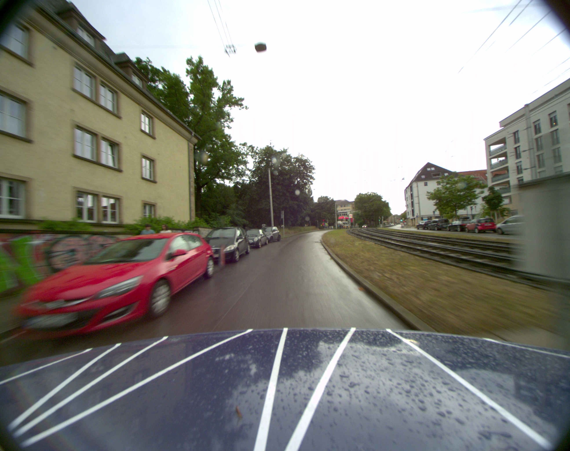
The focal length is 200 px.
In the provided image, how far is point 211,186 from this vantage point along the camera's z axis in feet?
108

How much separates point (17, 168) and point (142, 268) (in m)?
11.6

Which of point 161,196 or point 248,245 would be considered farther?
point 161,196

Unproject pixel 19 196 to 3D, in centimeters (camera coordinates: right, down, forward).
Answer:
(-1269, -150, 952)

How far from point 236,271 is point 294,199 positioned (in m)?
34.5

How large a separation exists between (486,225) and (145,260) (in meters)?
28.9

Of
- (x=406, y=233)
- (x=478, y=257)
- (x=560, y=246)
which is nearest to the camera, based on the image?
(x=560, y=246)

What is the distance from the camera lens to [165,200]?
1809cm

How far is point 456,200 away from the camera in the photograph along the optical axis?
97.5 feet

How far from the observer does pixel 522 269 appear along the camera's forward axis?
2108mm

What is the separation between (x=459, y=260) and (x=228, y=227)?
77.3ft

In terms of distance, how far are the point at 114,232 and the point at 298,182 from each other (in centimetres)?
3132

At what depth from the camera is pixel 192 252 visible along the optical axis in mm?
5608

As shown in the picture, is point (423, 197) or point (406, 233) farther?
point (423, 197)

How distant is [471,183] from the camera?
28874 millimetres

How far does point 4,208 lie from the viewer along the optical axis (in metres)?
8.86

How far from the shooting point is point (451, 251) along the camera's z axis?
998 cm

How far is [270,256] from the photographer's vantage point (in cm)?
1093

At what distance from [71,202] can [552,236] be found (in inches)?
673

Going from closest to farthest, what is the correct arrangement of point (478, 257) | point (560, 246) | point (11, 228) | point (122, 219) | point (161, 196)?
point (560, 246), point (478, 257), point (11, 228), point (122, 219), point (161, 196)

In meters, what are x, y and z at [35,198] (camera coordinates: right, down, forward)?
(-12.16, -1.40, 9.70)

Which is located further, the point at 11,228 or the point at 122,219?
the point at 122,219

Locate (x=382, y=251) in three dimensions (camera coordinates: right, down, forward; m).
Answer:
(4.63, 1.16, 9.67)
